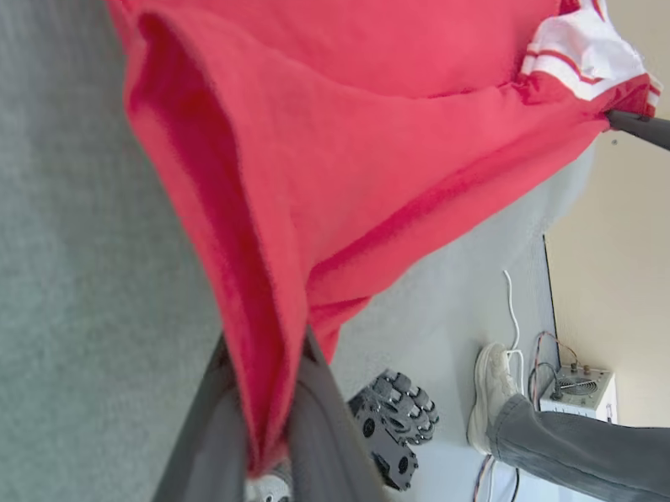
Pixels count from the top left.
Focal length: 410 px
Question: Need depth of pixel 50,7 from the camera. Roughly is fine. Tell me briefly.
Answer: Maybe 7 cm.

Question: Camera-to-pixel 85,291 range? Roughly is fine. Answer in a sentence.
Answer: I'd estimate 9 cm.

Question: If I drew a straight line from pixel 81,65 to pixel 1,235, how long would it be? Roughly is fine. Tell me briefly.
Answer: About 4 cm, straight-line.

Question: Give the depth of pixel 582,53 relative to the camera. Roughly is fine. Answer in a sentence.
Answer: It's about 29 cm away.

Question: Pixel 34,440 is how far from the camera? Roughly is fine. Answer in a sentence.
Answer: The depth is 8 cm.

Question: Estimate the camera's range to pixel 81,65. Roughly is fine. Tell me briefly.
Answer: Maybe 8 cm.

